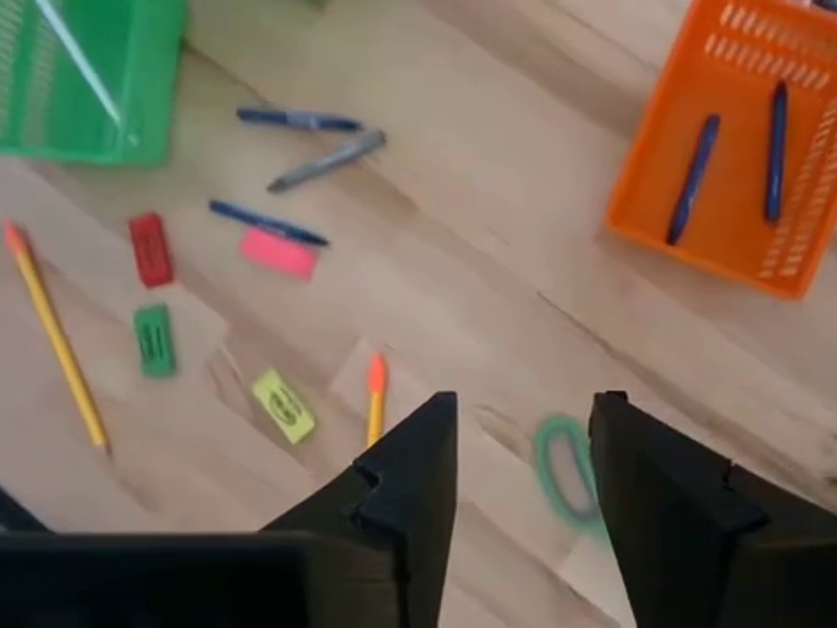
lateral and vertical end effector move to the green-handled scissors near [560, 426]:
right: 4.2 cm, then down: 13.5 cm
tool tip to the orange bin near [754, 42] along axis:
27.4 cm
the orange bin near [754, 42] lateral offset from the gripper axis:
right: 15.3 cm
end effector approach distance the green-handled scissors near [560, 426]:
21.7 cm
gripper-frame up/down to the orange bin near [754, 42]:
up: 9.2 cm
